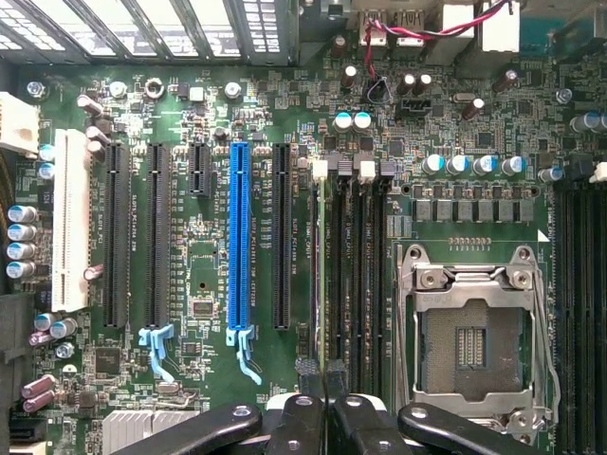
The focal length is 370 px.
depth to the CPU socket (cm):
18.8
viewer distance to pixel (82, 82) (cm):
19.1
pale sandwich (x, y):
not in view
